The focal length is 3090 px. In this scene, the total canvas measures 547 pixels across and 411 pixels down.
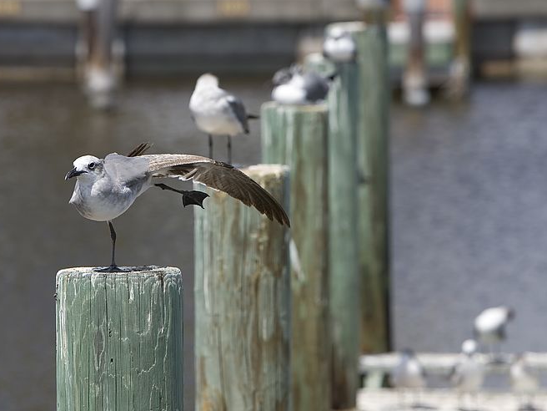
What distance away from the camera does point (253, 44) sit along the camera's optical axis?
61.0 m

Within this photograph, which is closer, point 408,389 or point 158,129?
point 408,389

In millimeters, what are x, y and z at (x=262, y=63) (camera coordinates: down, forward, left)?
(-2810, 61057, 222)

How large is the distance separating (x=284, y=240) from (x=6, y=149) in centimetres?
3459

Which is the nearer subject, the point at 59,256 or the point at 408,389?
the point at 408,389

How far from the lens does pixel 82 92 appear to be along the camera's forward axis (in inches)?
2372

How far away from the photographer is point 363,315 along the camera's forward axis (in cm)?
2202

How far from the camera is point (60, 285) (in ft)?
28.8

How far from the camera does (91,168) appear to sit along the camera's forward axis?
8736 millimetres

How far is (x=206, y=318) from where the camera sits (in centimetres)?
1268

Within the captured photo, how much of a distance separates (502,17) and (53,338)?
114 ft

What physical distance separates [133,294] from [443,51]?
47333 mm

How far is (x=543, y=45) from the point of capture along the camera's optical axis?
6065 cm

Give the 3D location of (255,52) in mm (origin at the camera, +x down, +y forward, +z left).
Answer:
(-3019, 60965, 354)

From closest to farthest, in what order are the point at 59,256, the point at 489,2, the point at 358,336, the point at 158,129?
1. the point at 358,336
2. the point at 59,256
3. the point at 158,129
4. the point at 489,2

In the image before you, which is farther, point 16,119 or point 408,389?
point 16,119

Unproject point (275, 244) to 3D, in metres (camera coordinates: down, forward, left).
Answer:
(0.16, 12.76, -0.01)

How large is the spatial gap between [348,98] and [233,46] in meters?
42.7

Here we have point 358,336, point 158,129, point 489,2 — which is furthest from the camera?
point 489,2

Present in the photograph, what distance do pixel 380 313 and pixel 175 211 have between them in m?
15.0

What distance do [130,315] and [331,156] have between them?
9631 millimetres

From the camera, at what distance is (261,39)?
60.8 m

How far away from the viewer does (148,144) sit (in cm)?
938
